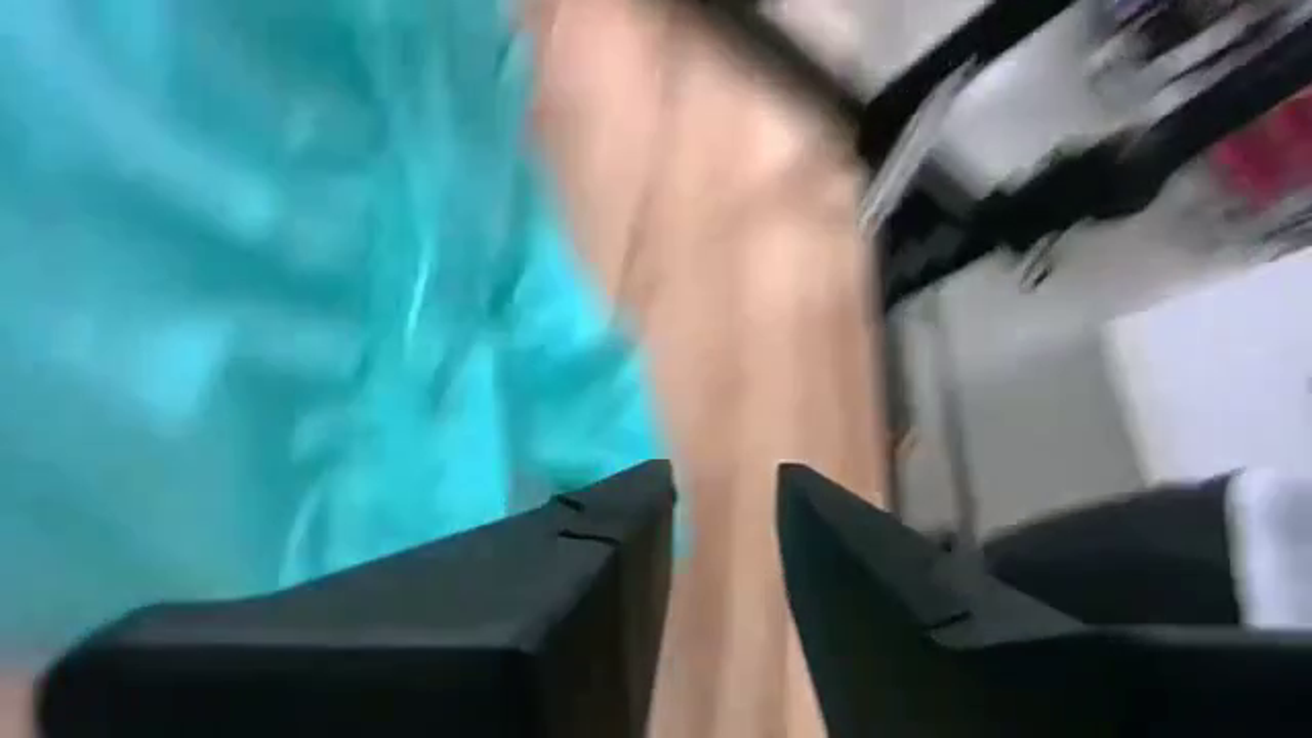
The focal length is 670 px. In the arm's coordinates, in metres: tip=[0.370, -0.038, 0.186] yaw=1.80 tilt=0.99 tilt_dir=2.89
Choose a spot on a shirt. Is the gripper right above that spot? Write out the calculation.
Shirt: at (249, 267)
Where the gripper would land: (392, 622)
Offset right in the picture ≈ -0.083 m
Offset up in the picture ≈ 0.126 m
Picture right, in the arm's axes = (cos(yaw), sin(yaw)) = (cos(1.80), sin(1.80)) = (-0.227, 0.974)
Picture up, in the arm's axes = (-sin(yaw), cos(yaw)) = (-0.974, -0.227)
Move = offset right · picture right + offset up · picture up = -0.083 · (-0.227, 0.974) + 0.126 · (-0.974, -0.227) = (-0.104, -0.109) m
New position = tip + move = (0.370, -0.038) + (-0.104, -0.109) = (0.266, -0.147) m
Distance to move = √((-0.104)² + (-0.109)²) = 0.151 m
Lined up (within 0.02 m)? 0.151 ≥ 0.02, so no
